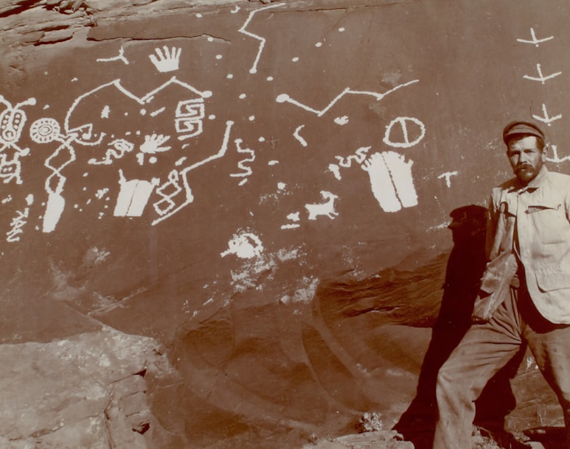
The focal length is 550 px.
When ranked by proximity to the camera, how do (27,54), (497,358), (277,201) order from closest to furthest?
(497,358), (277,201), (27,54)

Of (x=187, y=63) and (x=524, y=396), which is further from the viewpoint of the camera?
(x=187, y=63)

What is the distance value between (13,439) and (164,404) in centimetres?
84

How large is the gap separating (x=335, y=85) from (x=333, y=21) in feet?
1.71

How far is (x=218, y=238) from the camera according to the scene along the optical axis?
3258 millimetres

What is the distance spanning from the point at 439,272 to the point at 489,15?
70.4 inches

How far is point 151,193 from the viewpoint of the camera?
3.41 m

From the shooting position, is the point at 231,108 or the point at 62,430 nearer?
the point at 62,430

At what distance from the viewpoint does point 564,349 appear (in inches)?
105

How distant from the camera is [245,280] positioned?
10.4 ft

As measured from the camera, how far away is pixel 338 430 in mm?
3163

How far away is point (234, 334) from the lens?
3117mm

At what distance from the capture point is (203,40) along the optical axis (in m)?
3.87

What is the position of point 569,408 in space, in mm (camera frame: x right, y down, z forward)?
(1357, 880, 2643)

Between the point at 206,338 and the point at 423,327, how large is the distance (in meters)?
1.28

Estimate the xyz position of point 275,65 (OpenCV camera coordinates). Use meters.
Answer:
(-0.07, -1.07, 3.71)

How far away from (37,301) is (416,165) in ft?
7.92

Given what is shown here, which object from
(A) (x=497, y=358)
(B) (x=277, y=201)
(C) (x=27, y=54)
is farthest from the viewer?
(C) (x=27, y=54)

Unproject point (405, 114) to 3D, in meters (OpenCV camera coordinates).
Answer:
(0.75, -0.68, 3.48)

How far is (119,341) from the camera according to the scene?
3095 mm

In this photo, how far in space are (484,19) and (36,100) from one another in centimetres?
309

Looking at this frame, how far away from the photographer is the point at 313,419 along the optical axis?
10.3 ft
